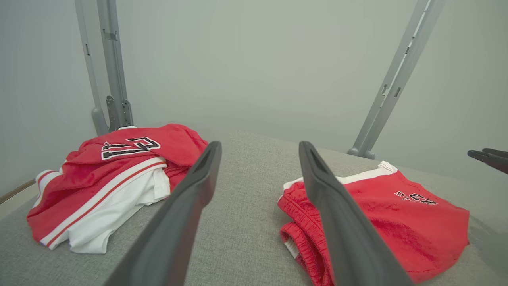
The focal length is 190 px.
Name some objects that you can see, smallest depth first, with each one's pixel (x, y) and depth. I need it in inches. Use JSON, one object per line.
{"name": "red jersey", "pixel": [426, 233], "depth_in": 8.6}
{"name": "red jersey", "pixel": [123, 169], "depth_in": 9.7}

